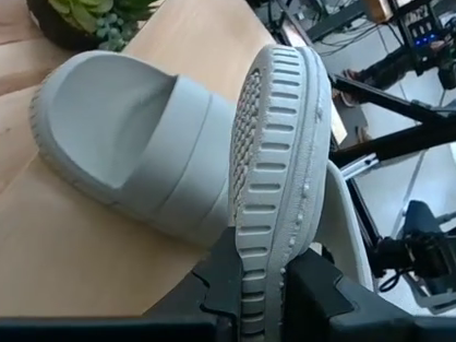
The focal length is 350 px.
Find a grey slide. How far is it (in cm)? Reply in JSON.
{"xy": [132, 126], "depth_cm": 20.3}
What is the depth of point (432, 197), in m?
3.982
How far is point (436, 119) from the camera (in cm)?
56.8
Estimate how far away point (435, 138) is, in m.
0.580
